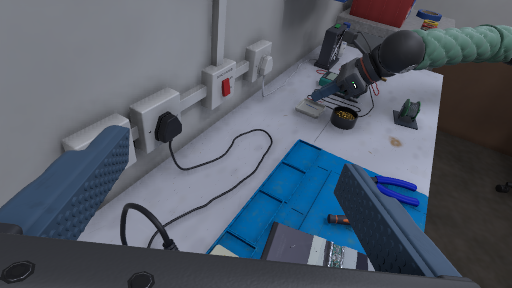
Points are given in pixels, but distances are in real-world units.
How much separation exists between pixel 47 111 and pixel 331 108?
26.75 inches

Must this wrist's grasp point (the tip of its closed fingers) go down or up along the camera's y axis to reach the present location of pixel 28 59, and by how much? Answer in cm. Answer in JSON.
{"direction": "up", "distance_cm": 9.9}

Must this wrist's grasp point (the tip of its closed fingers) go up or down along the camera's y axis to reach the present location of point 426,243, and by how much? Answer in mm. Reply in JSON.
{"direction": "down", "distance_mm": 26}

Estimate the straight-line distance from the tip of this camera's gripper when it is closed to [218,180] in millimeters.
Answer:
426

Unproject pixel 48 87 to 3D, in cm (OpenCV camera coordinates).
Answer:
(-24.1, -6.6, 33.6)

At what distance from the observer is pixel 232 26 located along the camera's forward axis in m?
0.61

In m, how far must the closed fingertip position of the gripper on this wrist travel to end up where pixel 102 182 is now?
0.07

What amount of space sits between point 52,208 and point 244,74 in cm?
68.8

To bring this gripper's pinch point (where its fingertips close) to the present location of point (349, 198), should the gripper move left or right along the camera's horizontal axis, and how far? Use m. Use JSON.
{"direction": "right", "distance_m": 0.055}

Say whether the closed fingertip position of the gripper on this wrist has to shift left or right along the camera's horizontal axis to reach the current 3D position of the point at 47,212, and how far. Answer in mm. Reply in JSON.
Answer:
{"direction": "left", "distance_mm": 50}

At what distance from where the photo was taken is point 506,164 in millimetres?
2044

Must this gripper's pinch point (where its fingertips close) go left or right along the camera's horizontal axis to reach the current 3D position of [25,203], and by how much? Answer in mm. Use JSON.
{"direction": "left", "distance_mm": 56}

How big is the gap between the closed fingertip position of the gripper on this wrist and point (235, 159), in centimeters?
47.1

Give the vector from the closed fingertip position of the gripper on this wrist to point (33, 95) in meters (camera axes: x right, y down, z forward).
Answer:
(-0.241, -0.064, 0.173)

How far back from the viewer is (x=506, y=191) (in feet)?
5.82

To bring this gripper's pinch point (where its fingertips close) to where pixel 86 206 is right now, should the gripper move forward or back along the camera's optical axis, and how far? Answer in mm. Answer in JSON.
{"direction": "back", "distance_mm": 52}

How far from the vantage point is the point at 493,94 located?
199.2 cm

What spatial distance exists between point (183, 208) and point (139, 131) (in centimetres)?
15.2

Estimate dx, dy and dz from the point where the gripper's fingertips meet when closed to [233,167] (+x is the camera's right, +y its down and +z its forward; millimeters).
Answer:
(-38, 39, 449)

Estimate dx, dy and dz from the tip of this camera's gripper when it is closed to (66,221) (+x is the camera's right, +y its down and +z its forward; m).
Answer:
(-0.049, 0.014, -0.064)
